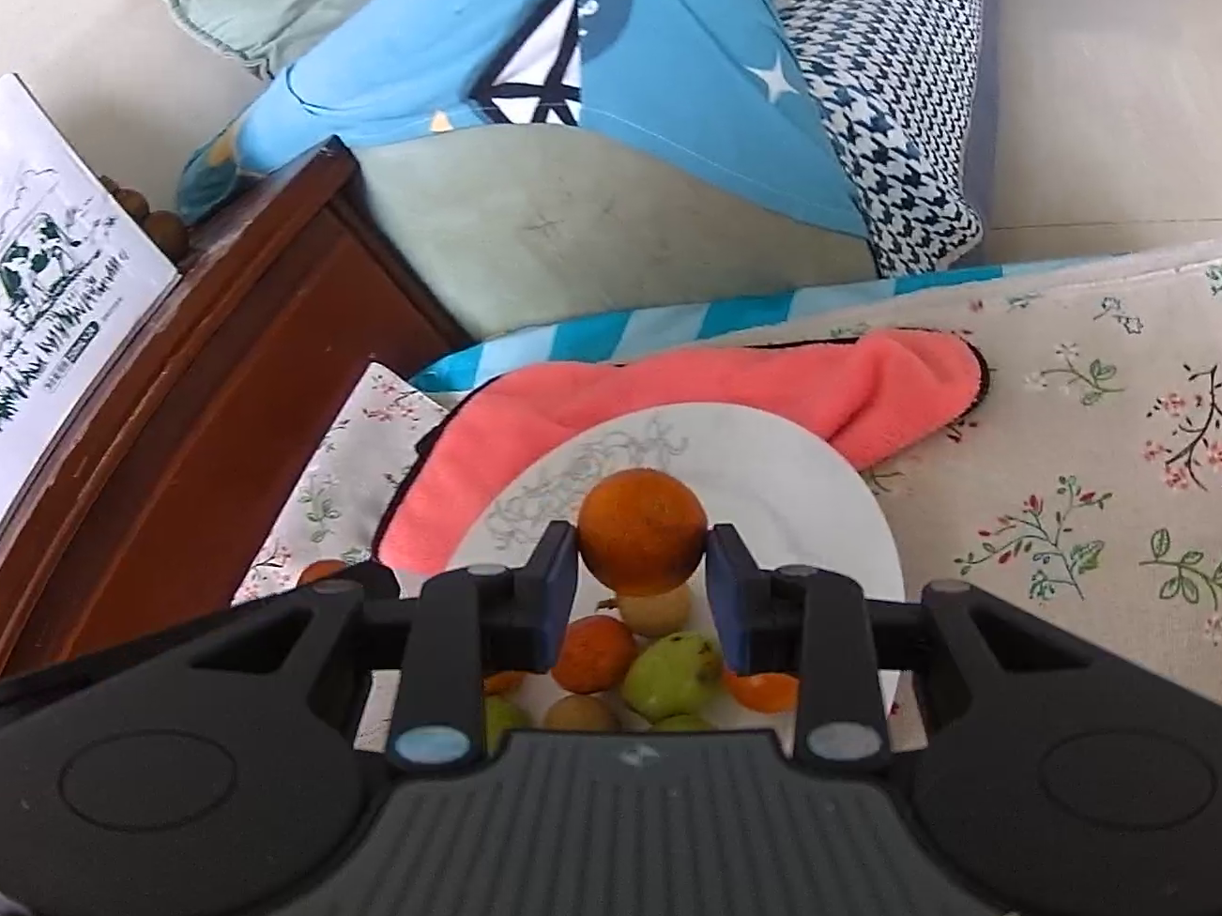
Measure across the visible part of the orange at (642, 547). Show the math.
True span ≈ 2.6 cm
Edges: (642, 468), (642, 596)
Apparent span = 596 - 468 = 128 px
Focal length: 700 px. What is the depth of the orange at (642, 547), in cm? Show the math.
Distance from the camera = focal length * true span / apparent span = 700 * 2.6 / 128 = 14.2 cm
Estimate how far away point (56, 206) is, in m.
0.323
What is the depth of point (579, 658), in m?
0.227
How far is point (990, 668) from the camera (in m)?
0.064
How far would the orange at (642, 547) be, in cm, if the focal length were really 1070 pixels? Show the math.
Distance from the camera = focal length * true span / apparent span = 1070 * 2.6 / 128 = 21.7 cm
